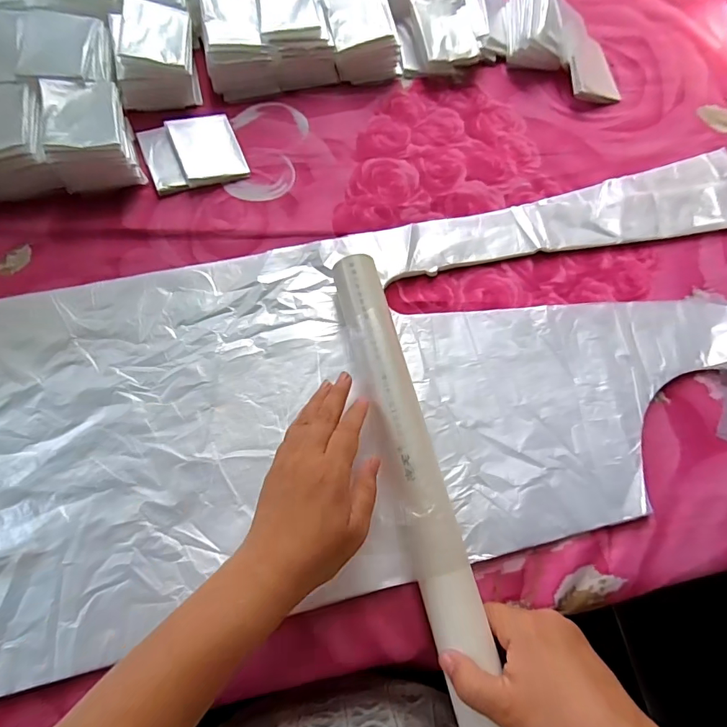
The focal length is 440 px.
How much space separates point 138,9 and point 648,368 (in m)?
0.602

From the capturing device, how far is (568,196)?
46.4cm

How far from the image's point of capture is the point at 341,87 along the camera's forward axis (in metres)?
0.511

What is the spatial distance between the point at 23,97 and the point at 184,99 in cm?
14.3

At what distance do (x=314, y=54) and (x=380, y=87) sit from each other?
3.15 inches

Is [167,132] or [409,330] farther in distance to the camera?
[167,132]

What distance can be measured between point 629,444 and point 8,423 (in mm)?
504

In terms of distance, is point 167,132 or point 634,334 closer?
point 634,334

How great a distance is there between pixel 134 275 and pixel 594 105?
53.0cm

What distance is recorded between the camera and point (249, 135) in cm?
46.9

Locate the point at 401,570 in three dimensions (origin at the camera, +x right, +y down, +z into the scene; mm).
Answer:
(28, 156, 330)

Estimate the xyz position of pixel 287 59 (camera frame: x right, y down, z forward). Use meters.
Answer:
(-0.081, -0.323, 0.478)

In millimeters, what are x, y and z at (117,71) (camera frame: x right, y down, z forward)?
(-248, -293, 449)

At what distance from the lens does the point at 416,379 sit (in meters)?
0.385

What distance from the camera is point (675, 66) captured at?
0.537 meters

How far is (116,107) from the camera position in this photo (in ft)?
1.375

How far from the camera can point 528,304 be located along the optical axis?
425 mm

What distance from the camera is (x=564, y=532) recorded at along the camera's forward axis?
1.131ft

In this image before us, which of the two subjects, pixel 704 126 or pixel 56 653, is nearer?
pixel 56 653

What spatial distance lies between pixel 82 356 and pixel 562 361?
0.417 meters

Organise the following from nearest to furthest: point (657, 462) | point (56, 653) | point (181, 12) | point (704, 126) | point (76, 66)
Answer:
point (56, 653) < point (657, 462) < point (76, 66) < point (181, 12) < point (704, 126)

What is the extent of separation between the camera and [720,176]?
19.05 inches

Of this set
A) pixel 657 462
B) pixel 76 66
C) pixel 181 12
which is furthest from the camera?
pixel 181 12
